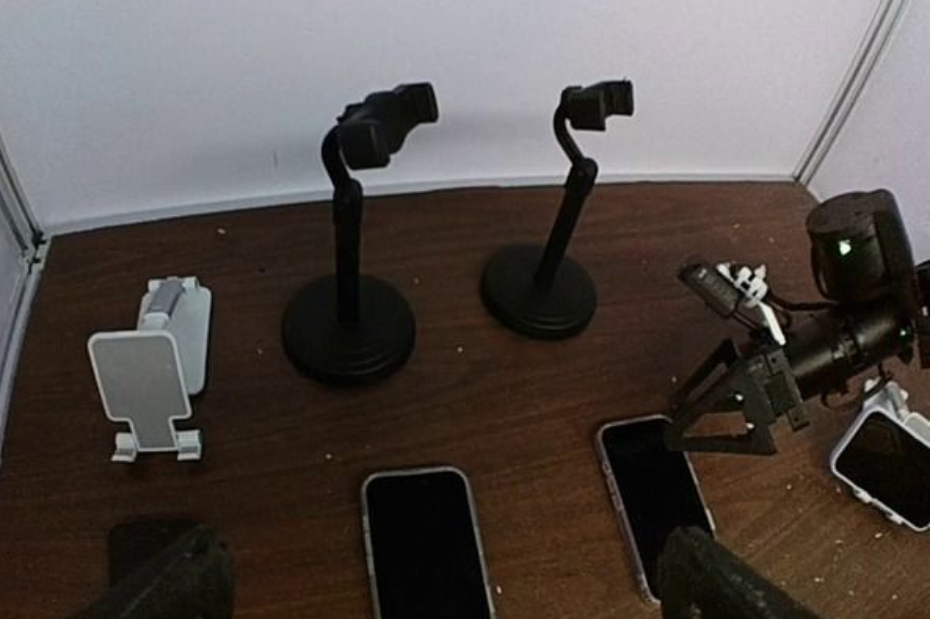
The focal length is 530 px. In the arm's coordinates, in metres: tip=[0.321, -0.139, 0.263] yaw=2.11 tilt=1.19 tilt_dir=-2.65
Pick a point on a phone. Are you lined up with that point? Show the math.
Phone: at (433, 604)
Where the gripper would land if it went straight down: below the picture
Offset right in the picture ≈ 0.023 m
Offset up in the picture ≈ 0.035 m
Picture right, in the arm's axes = (cos(yaw), sin(yaw)) = (cos(2.11), sin(2.11)) = (-0.513, 0.858)
Picture up, in the arm's axes = (-sin(yaw), cos(yaw)) = (-0.858, -0.513)
Move = offset right × picture right + offset up × picture up = 0.023 × (-0.513, 0.858) + 0.035 × (-0.858, -0.513) = (-0.042, 0.002) m
New position = tip + move = (0.321, -0.139) + (-0.042, 0.002) = (0.279, -0.137) m
Length of the move = √((-0.042)² + 0.002²) = 0.042 m
Lined up (within 0.02 m)? 0.042 ≥ 0.02, so no
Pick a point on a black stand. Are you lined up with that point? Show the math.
Black stand: at (345, 323)
Where the gripper would land if it went straight down: below the picture
Offset right in the picture ≈ -0.055 m
Offset up in the picture ≈ 0.247 m
Picture right, in the arm's axes = (cos(yaw), sin(yaw)) = (cos(2.11), sin(2.11)) = (-0.513, 0.858)
Picture up, in the arm's axes = (-sin(yaw), cos(yaw)) = (-0.858, -0.513)
Move = offset right × picture right + offset up × picture up = -0.055 × (-0.513, 0.858) + 0.247 × (-0.858, -0.513) = (-0.184, -0.174) m
New position = tip + move = (0.321, -0.139) + (-0.184, -0.174) = (0.137, -0.313) m
Length of the move = √((-0.184)² + (-0.174)²) = 0.253 m
Lined up (within 0.02 m)? 0.253 ≥ 0.02, so no
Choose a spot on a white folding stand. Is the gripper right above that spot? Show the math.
White folding stand: at (148, 369)
Where the gripper would land if it went straight down: below the picture
Offset right in the picture ≈ -0.178 m
Offset up in the picture ≈ 0.151 m
Picture right, in the arm's axes = (cos(yaw), sin(yaw)) = (cos(2.11), sin(2.11)) = (-0.513, 0.858)
Picture up, in the arm's axes = (-sin(yaw), cos(yaw)) = (-0.858, -0.513)
Move = offset right × picture right + offset up × picture up = -0.178 × (-0.513, 0.858) + 0.151 × (-0.858, -0.513) = (-0.038, -0.230) m
New position = tip + move = (0.321, -0.139) + (-0.038, -0.230) = (0.283, -0.369) m
Length of the move = √((-0.038)² + (-0.230)²) = 0.233 m
Lined up (within 0.02 m)? 0.233 ≥ 0.02, so no
